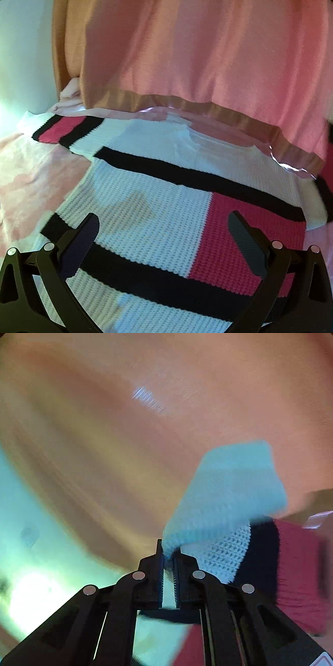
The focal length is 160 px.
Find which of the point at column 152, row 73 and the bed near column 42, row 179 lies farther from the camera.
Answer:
Ranking the point at column 152, row 73 and the bed near column 42, row 179 by depth, the farther comes out as the point at column 152, row 73.
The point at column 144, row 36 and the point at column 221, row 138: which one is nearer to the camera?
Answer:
Between the point at column 221, row 138 and the point at column 144, row 36, the nearer to the camera turns out to be the point at column 144, row 36.
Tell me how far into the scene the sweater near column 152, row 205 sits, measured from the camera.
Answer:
The sweater near column 152, row 205 appears at a camera distance of 0.244 m.
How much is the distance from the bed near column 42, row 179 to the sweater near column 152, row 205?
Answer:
Measured point to point, the bed near column 42, row 179 and the sweater near column 152, row 205 are 0.222 m apart.
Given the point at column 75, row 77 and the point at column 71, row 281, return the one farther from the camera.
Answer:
Between the point at column 75, row 77 and the point at column 71, row 281, the more distant from the lens is the point at column 75, row 77.
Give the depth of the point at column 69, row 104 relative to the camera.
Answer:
The camera's distance to the point at column 69, row 104 comes out to 0.425 m.
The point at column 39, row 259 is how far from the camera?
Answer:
As far as I can tell, the point at column 39, row 259 is 0.050 m from the camera.
